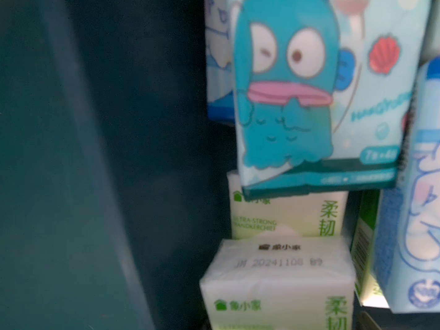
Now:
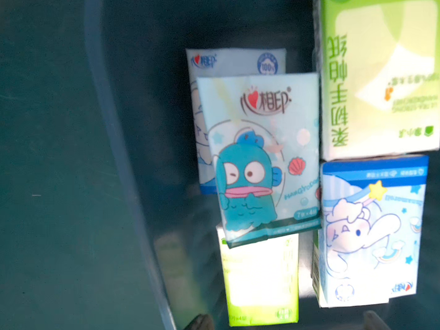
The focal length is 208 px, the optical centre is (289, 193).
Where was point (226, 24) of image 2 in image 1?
out of view
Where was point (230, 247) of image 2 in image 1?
[247, 198]
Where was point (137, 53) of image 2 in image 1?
out of view
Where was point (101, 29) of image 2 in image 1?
out of view
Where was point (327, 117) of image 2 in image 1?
out of view
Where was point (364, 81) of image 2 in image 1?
out of view
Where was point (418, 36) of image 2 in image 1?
out of view
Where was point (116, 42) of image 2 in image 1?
out of view
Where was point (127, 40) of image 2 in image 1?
out of view
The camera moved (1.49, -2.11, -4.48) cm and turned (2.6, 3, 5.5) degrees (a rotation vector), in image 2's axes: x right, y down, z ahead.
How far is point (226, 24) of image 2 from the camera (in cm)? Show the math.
In image 1: out of view, so can't triangulate
Depth ≈ 12.1 cm
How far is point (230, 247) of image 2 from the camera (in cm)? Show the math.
In image 1: (247, 198)
Lens distortion: small
With the camera's turn undone = (247, 198) rotated by (-2.6, -3, -5.5) degrees = (237, 212)
Shift in y = 212 − 247 = -35 px
Pixels from centre = 212 − 193 = 19 px
Depth = (focal length × move down − pixels from centre × move ahead) ÷ shift = (208 × (-2.11) − 19 × (-4.48)) ÷ (-35) = (-438.88 − (-85.12)) ÷ (-35) = -353.76 ÷ (-35) = 10.1 cm
